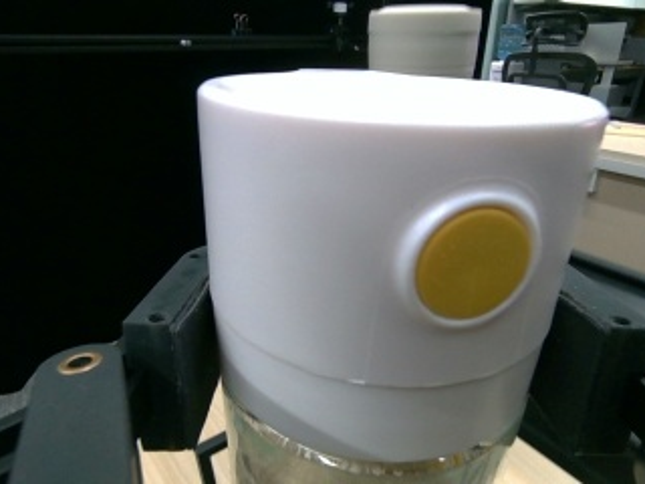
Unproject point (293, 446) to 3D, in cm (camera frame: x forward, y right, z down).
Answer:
(6.9, -0.5, 3.2)

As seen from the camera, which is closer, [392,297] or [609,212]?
[392,297]

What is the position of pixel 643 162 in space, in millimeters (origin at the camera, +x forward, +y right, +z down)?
(1329, 985, -244)

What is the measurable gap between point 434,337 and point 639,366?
0.124 feet

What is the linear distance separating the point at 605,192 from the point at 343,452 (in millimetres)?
1661

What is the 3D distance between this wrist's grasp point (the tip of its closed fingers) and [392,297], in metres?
0.056

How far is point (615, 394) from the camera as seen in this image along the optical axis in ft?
0.232

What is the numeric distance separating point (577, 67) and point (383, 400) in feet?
9.243

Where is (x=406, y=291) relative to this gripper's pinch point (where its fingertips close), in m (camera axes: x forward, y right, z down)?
(-0.057, 0.001, 0.000)

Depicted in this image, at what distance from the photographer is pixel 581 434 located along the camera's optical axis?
2.89 inches

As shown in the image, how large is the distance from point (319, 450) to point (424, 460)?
1.6 centimetres

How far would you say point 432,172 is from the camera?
49 mm

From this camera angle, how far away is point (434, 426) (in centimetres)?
6.5

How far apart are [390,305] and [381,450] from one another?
0.98 inches

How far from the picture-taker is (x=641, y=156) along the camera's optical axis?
1347 mm

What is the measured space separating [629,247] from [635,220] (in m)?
0.089

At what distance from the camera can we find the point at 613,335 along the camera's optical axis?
0.221 ft

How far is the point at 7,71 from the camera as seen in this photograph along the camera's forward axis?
1.010 m

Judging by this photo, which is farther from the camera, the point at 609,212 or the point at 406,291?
the point at 609,212

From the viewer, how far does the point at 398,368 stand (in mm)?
60

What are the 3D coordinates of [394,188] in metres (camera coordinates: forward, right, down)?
(0.050, 0.008, -0.006)

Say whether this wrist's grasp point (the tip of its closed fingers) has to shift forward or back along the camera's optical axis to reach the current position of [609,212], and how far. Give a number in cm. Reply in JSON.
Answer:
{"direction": "forward", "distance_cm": 131.9}

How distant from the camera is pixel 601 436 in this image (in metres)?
0.074
